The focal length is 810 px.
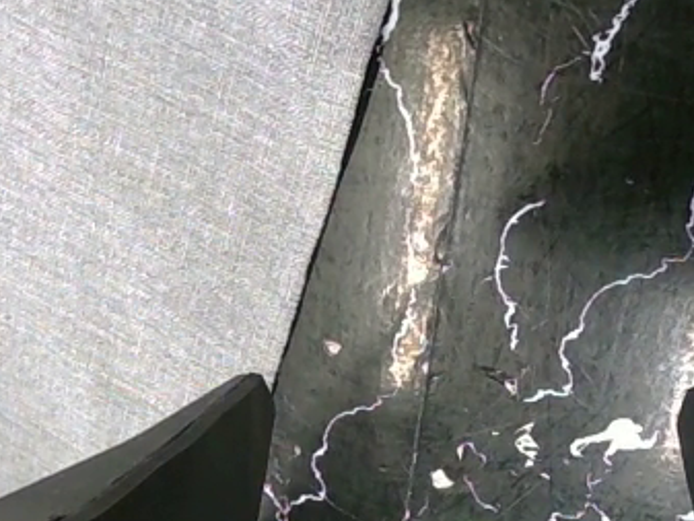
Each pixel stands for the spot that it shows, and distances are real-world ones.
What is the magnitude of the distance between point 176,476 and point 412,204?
11.0 centimetres

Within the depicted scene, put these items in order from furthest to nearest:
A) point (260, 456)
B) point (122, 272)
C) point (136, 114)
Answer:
1. point (122, 272)
2. point (136, 114)
3. point (260, 456)

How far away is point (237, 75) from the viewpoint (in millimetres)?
215

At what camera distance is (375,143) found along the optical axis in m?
0.203

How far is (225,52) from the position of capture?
0.214 m

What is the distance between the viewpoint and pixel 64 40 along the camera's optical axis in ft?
0.774

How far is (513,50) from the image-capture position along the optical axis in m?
0.180

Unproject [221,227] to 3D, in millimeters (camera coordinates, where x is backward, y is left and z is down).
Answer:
(-233, 34, -9)

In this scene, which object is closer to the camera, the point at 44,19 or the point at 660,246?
the point at 660,246

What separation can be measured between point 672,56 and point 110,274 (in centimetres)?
17.4

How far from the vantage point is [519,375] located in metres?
0.206

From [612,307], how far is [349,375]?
3.10 inches

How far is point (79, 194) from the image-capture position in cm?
25.2

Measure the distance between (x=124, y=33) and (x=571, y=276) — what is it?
0.437 feet

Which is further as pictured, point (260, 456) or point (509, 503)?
point (509, 503)

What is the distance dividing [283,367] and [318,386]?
0.012 m

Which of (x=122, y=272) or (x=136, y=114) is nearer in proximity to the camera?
(x=136, y=114)

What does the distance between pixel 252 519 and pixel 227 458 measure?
0.021 m

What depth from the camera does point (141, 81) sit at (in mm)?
229

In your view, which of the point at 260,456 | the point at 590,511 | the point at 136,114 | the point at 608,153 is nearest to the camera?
the point at 260,456

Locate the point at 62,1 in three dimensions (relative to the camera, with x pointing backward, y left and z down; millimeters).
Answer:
(-232, 75, -69)

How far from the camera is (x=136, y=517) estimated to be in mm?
98

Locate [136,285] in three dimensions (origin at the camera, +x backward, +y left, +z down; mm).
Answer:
(-254, 62, 8)
